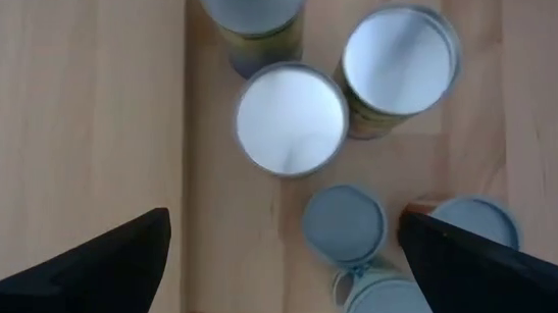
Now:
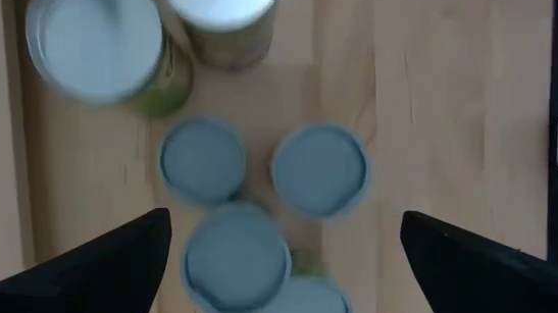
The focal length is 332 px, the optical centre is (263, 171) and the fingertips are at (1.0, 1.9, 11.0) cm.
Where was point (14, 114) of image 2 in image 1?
[183, 177]
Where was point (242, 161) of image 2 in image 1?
[380, 228]
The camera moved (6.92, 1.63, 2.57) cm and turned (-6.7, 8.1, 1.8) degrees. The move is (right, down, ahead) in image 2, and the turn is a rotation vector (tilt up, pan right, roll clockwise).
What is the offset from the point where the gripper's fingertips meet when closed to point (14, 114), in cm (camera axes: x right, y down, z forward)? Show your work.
Match in image 1: (183, 177)
Lens distortion: small
With the camera's turn undone = (183, 177) rotated by (6.7, -8.1, -1.8) degrees = (130, 141)
Disparity in x = 130 - 14 = 116 px
Pixels from centre = 130 - 263 = -133 px
Depth = (focal length × move right - pixels from centre × move ahead) / disparity = (332 × 6.92 - (-133) × 2.57) / 116 = (2297.44 - (-341.81)) / 116 = 2639.25 / 116 = 22.8 cm
Right of the camera ≈ -17.3 cm
Down from the camera ≈ -4.0 cm
From the fingertips = (right, down, depth) - fingertips = (-17.3, -4.0, 22.8) - (1.0, 1.9, 11.0) = (-18.3, -5.9, 11.8) cm
Between the fingers? no
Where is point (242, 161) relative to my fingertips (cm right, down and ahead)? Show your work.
Match in image 1: (380, 228)
Lens distortion: small
With the camera's turn undone = (380, 228) rotated by (6.7, -8.1, -1.8) degrees = (329, 184)
Disparity in x = 329 - 242 = 87 px
Pixels from centre = 329 - 263 = 66 px
Depth = (focal length × move right - pixels from centre × move ahead) / disparity = (332 × 6.92 - 66 × 2.57) / 87 = (2297.44 - 169.62) / 87 = 2127.82 / 87 = 24.5 cm
Right of the camera = (x - centre x) × depth / focal length = (242 - 263) × 24.5 / 332 = -1.5 cm
Down from the camera = (y - centre y) × depth / focal length = (161 - 171) × 24.5 / 332 = -0.7 cm
From the fingertips = (right, down, depth) - fingertips = (-1.5, -0.7, 24.5) - (1.0, 1.9, 11.0) = (-2.5, -2.6, 13.5) cm
Between the fingers? no
